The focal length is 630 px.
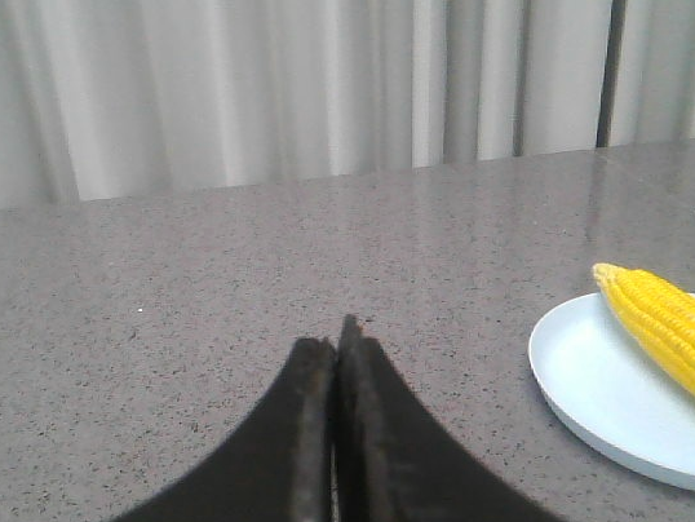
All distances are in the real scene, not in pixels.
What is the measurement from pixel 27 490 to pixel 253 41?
536 millimetres

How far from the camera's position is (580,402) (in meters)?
0.395

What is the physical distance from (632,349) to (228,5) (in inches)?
21.27

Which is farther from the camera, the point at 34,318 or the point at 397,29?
the point at 397,29

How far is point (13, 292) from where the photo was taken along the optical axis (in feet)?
1.869

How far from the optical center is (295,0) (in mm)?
719

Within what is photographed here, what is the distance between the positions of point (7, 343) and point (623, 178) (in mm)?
650

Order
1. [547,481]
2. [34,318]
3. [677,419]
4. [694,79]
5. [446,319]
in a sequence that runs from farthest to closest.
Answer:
[694,79]
[34,318]
[446,319]
[677,419]
[547,481]

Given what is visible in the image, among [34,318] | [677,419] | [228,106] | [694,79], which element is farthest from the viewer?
[694,79]

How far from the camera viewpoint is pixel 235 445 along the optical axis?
8.0 cm

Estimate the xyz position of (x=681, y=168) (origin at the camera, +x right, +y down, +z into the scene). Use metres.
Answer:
(0.394, -0.109, 0.756)

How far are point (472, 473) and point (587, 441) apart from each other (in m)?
0.320

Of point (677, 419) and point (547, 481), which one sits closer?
point (547, 481)

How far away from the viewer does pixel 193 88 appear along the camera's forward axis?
73.8cm

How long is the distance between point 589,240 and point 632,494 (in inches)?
12.11

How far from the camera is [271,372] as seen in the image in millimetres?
443

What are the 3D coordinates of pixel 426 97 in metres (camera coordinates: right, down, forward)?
(0.098, -0.201, 0.776)

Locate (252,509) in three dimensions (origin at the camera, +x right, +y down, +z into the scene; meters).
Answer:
(-0.010, 0.025, 0.065)

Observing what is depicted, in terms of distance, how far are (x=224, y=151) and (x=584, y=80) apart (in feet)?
1.513

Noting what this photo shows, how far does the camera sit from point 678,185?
0.711 meters

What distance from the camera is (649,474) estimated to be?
33.9 centimetres

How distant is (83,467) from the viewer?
0.373 metres

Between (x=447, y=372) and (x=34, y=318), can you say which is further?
(x=34, y=318)
